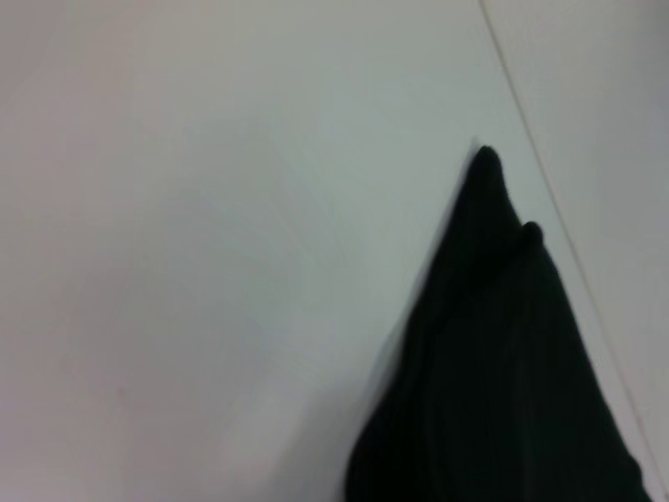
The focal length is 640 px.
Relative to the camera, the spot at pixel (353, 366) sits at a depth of 20.4 centimetres.
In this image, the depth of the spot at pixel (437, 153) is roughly 26.5 centimetres.
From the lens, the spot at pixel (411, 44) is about 25.5 centimetres away.
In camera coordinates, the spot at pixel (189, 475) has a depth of 14.9 centimetres.
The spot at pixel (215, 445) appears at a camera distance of 15.6 centimetres.
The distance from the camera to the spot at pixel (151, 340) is 14.4 centimetres.
